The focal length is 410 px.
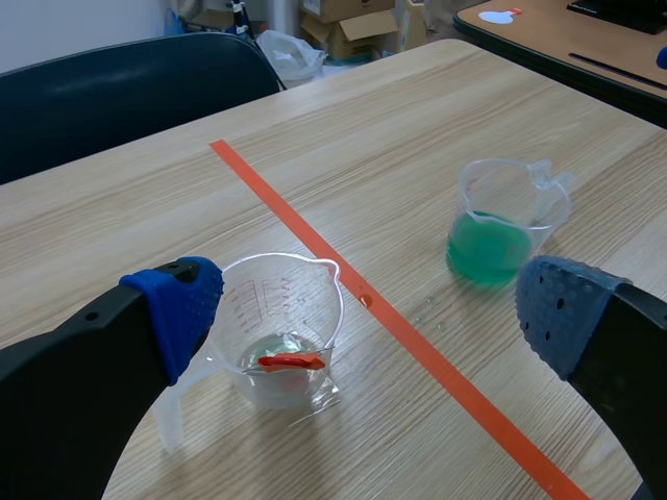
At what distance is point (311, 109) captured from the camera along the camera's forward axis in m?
0.59

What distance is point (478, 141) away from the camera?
54.8cm

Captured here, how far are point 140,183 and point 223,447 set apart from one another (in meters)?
0.32

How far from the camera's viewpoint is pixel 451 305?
0.37 metres

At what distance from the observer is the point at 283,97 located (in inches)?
24.04

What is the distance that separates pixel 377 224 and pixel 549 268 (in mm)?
340

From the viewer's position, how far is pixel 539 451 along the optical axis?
0.29m

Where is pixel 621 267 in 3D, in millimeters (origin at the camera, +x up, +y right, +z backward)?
(-9, 286, -407)

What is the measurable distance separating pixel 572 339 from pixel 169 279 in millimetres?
92

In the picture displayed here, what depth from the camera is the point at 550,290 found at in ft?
0.32

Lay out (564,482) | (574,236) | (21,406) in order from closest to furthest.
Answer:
(21,406) < (564,482) < (574,236)

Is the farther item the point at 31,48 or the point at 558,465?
the point at 31,48

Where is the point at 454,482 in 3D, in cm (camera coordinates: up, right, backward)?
(-15.3, 8.0, -27.5)

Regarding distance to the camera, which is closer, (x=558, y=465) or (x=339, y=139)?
(x=558, y=465)

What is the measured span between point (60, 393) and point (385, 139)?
1.716 feet

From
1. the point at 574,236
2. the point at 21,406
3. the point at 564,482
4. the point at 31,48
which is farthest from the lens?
the point at 31,48

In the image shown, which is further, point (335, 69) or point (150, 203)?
point (335, 69)

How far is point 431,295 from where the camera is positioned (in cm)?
37.7

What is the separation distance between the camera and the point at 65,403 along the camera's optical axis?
0.07 meters

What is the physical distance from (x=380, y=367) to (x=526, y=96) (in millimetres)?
527

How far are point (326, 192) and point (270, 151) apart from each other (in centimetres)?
10.5

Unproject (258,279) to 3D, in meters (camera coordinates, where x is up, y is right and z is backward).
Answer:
(-0.016, -0.056, -0.297)

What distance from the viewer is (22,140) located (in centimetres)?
47.8
